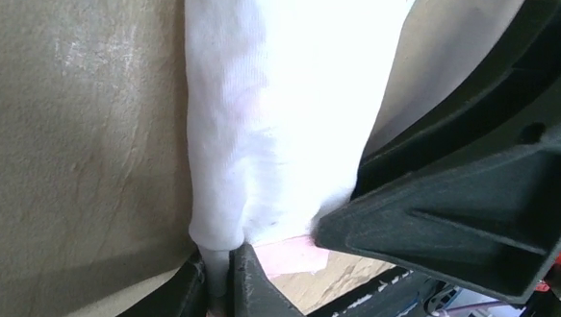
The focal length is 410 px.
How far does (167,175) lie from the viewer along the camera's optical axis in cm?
12.0

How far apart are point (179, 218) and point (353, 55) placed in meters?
0.074

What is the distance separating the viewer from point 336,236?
0.515 feet

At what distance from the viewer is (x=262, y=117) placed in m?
0.113

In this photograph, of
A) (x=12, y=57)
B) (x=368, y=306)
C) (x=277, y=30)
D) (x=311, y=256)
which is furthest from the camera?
(x=368, y=306)

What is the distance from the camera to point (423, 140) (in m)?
0.171

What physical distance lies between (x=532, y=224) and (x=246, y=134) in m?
0.110

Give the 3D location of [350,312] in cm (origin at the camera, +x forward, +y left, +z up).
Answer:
(29.9, -5.1, -11.3)

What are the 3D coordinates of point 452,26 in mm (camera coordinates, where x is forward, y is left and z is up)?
(189, -75, 57)

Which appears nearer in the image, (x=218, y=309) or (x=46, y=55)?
(x=46, y=55)

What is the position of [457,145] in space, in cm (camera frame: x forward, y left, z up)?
(17.3, -7.1, 0.5)

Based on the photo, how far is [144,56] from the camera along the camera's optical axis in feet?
0.316

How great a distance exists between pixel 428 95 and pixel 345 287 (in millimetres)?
139

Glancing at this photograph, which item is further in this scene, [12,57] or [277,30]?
[277,30]

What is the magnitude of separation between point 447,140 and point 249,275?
105 mm

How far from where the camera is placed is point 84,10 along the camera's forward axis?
0.082 m

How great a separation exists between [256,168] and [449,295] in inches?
17.26

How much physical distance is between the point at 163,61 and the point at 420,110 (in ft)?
0.485

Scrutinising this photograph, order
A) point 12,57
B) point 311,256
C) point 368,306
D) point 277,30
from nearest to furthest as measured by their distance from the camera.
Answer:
point 12,57
point 277,30
point 311,256
point 368,306

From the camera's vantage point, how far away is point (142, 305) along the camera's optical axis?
86 mm

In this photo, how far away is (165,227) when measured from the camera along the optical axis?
0.130m

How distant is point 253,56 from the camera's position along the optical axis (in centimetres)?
10.4

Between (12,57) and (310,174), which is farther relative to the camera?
(310,174)
